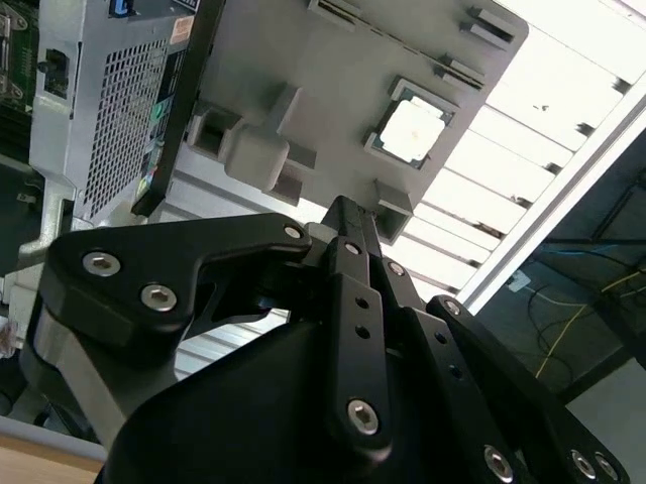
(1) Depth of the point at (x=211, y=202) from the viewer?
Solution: 40 cm.
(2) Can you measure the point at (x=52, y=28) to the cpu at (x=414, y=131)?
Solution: 25 cm.
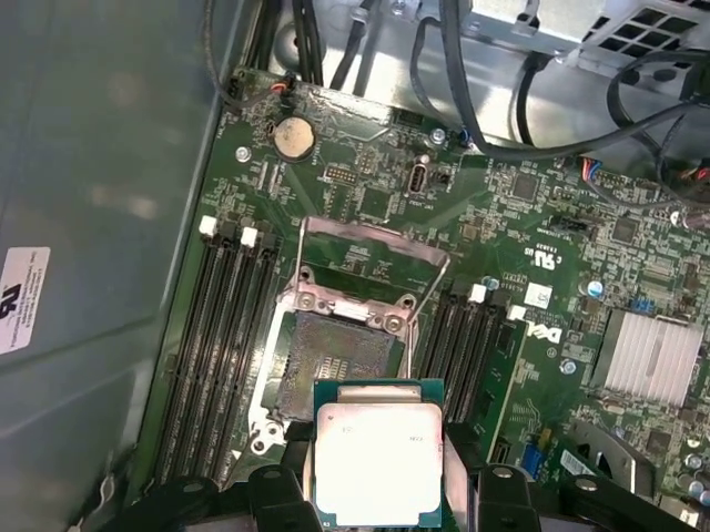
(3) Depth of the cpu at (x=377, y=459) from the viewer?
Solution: 14 cm.
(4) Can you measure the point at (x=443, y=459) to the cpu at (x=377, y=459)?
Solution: 2 cm.
